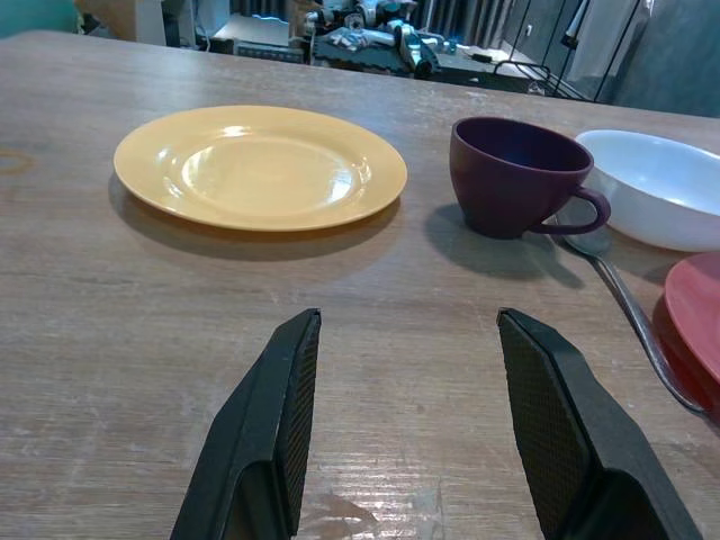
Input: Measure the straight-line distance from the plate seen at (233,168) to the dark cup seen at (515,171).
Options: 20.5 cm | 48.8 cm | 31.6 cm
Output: 20.5 cm
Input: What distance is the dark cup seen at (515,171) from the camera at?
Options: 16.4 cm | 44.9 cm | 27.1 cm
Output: 27.1 cm
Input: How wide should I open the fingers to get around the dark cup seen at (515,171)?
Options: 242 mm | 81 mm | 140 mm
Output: 81 mm
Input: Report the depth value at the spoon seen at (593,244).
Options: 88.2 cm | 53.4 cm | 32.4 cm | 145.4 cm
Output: 32.4 cm
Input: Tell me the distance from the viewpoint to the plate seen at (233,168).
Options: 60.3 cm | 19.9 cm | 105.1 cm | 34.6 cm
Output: 34.6 cm
